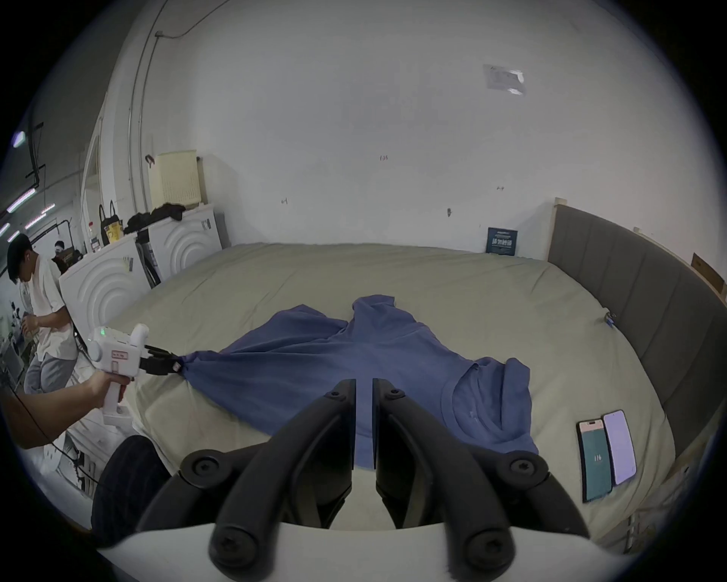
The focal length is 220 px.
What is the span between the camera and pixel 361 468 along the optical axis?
0.24 m

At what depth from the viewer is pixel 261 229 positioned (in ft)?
4.51

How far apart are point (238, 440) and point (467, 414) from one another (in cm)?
37.8

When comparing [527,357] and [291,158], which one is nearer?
[527,357]

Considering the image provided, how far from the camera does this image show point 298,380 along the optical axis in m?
0.38

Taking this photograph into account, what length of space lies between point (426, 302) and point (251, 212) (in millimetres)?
1359

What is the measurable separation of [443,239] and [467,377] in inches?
35.55

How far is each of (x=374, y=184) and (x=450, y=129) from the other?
0.50 meters

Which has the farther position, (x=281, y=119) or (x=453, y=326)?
(x=281, y=119)

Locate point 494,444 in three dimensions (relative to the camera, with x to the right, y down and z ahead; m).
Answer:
(0.196, 0.230, 0.230)

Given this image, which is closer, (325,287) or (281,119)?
(325,287)

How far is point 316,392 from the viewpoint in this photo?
35.4 cm

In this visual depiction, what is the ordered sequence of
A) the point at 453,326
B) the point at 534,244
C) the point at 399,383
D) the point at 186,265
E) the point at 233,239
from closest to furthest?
the point at 399,383 → the point at 453,326 → the point at 534,244 → the point at 186,265 → the point at 233,239

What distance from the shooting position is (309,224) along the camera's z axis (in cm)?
126.3

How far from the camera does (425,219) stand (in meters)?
1.07

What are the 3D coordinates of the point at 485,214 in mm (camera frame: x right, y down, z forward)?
(638, -402, 961)

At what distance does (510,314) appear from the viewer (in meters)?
0.50

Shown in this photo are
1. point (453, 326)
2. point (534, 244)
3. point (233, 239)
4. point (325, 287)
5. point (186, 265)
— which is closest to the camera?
point (453, 326)

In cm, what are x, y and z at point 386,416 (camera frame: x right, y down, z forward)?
(0.9, 5.0, 7.7)

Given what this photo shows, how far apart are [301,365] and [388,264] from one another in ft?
1.83

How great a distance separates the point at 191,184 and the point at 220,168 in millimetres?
267

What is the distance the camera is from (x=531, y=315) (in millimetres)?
483

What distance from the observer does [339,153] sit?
3.317ft
